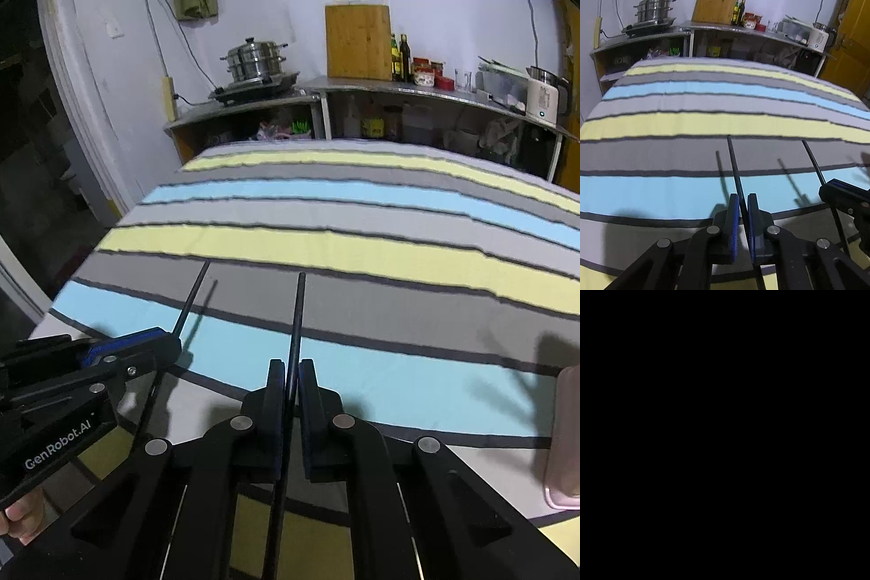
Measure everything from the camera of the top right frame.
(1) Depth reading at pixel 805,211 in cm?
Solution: Around 14.3 centimetres.
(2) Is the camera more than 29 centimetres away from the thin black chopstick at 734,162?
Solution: Nope.
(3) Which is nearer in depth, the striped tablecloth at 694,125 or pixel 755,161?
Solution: Pixel 755,161.
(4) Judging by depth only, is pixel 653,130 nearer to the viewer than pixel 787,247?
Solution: Nope.
